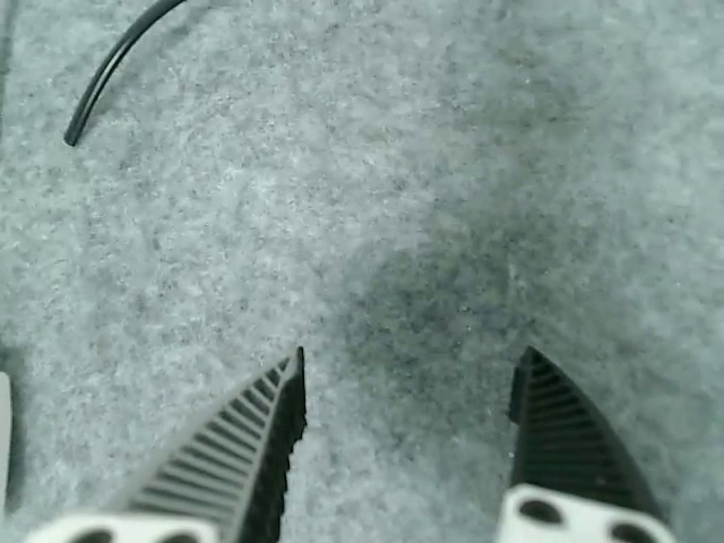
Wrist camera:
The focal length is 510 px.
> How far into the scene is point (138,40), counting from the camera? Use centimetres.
It's 17.5 centimetres away.
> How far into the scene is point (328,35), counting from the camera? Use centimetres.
It's 16.9 centimetres away.
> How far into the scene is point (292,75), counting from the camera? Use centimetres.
It's 16.8 centimetres away.
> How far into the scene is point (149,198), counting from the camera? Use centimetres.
It's 16.7 centimetres away.
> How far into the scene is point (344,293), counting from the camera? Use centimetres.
It's 15.8 centimetres away.
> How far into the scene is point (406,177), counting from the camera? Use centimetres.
It's 16.0 centimetres away.
